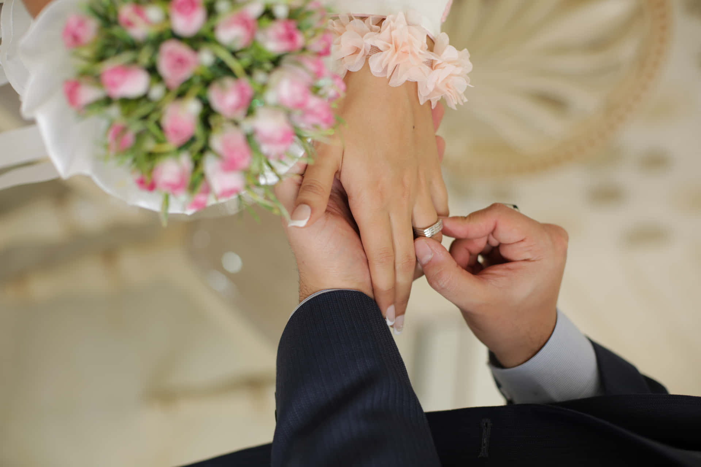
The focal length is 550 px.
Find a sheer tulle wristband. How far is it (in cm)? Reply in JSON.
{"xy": [402, 54], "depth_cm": 34.3}
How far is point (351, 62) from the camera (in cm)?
35.1
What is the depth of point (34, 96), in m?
0.234
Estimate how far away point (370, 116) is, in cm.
36.6
